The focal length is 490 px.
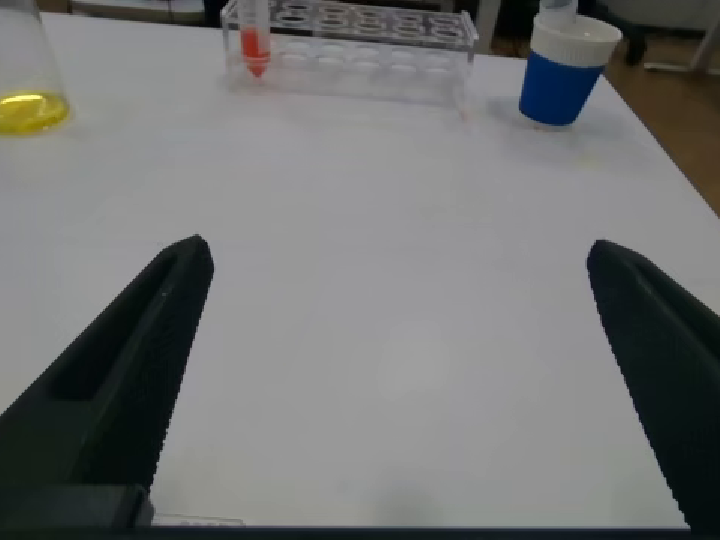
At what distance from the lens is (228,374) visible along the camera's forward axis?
259mm

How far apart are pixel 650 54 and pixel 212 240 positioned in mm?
3408

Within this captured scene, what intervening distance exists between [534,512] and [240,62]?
46.9 centimetres

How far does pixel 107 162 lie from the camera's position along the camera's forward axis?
391 millimetres

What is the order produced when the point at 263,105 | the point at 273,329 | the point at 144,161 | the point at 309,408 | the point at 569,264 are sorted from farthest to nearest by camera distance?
the point at 263,105 > the point at 144,161 > the point at 569,264 > the point at 273,329 > the point at 309,408

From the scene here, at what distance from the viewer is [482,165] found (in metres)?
0.427

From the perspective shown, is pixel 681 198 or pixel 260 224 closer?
pixel 260 224

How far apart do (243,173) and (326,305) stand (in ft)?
0.512

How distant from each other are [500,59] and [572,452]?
0.525m

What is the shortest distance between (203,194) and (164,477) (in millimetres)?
216

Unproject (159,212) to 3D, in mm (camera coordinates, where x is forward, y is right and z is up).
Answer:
(351, -144, 42)

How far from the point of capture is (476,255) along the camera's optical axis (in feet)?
1.120

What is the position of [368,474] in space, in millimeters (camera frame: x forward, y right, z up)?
(226, 4, -96)

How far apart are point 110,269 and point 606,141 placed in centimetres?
45.5

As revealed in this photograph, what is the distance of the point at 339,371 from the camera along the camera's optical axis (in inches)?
10.41

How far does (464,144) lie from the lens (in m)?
0.452

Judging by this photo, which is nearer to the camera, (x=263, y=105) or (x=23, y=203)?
(x=23, y=203)

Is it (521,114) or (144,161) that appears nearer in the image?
(144,161)

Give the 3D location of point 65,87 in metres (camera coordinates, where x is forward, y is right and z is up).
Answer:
(0.440, -0.267, 0.165)

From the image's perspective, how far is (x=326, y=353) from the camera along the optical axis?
27.3cm

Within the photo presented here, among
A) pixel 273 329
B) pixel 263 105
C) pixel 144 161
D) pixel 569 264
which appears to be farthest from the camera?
pixel 263 105

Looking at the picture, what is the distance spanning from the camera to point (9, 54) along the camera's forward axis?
374 mm

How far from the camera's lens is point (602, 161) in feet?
1.470
